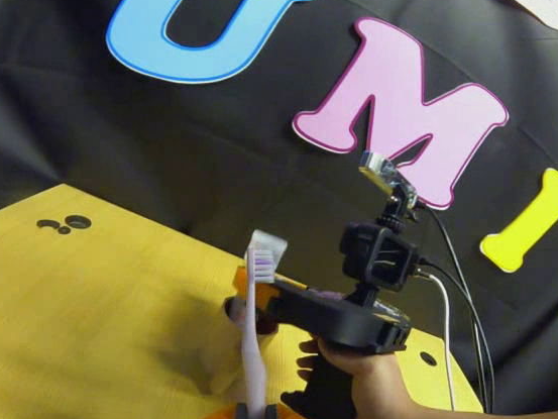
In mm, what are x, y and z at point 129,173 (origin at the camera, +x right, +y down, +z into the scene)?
(-283, -90, 576)

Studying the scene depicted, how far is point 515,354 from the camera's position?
0.69 meters

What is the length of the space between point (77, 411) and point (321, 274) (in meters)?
0.55

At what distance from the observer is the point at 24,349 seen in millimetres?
231

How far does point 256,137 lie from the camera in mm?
542

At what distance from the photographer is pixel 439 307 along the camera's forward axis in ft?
2.30

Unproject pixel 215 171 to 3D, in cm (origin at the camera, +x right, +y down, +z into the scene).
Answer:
(-11.3, -8.1, 57.5)

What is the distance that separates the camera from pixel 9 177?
0.49 meters

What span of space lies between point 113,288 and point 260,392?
365mm

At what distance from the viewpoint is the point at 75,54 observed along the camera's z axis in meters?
0.43

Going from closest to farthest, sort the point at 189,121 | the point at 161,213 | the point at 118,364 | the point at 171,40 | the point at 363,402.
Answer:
1. the point at 363,402
2. the point at 118,364
3. the point at 171,40
4. the point at 189,121
5. the point at 161,213

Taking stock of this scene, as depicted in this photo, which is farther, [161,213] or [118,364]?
[161,213]

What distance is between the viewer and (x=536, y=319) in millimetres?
690

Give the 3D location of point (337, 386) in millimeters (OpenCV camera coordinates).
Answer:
(49, 154, 215)

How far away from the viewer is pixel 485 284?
2.181 ft

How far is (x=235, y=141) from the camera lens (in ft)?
1.79

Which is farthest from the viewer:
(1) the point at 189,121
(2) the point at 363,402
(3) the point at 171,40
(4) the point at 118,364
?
(1) the point at 189,121

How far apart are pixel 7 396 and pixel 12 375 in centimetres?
2.9

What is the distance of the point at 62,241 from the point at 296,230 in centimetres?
42.8

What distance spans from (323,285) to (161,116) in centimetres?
51.0

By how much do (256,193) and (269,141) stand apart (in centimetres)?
11.3

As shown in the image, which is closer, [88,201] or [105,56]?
[105,56]

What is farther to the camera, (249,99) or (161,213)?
(161,213)
